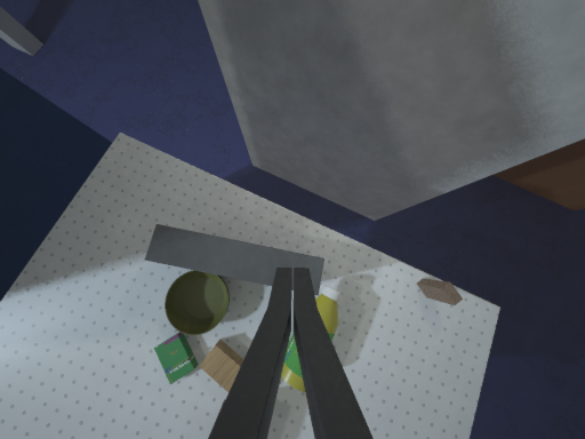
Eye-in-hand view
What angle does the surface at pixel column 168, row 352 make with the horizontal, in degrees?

0

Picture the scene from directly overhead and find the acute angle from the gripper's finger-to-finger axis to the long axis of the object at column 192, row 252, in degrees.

11

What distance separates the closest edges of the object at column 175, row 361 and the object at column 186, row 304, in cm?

1.3

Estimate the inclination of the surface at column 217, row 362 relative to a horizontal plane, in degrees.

0

